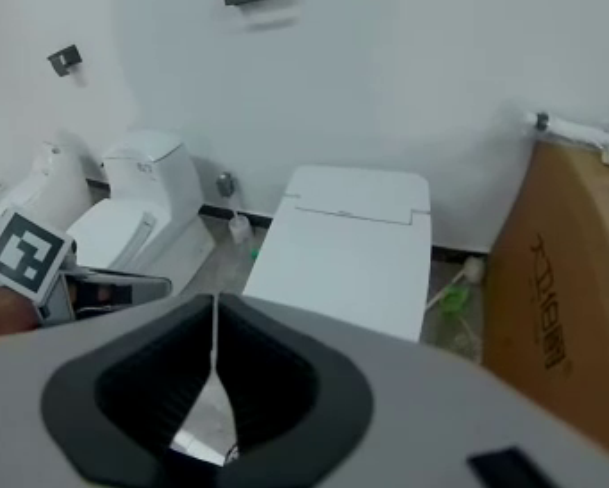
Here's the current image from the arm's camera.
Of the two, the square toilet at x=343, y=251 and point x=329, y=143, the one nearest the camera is the square toilet at x=343, y=251.
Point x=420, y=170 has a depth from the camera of 89.4 cm.
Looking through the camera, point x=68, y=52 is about 76.0 cm away.
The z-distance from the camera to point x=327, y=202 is 76.9 cm.
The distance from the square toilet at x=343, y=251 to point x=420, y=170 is 44.0 cm.
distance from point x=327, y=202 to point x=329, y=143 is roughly 26.1 cm
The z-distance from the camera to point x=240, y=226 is 129.1 cm.
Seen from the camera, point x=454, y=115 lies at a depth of 72.1 cm.
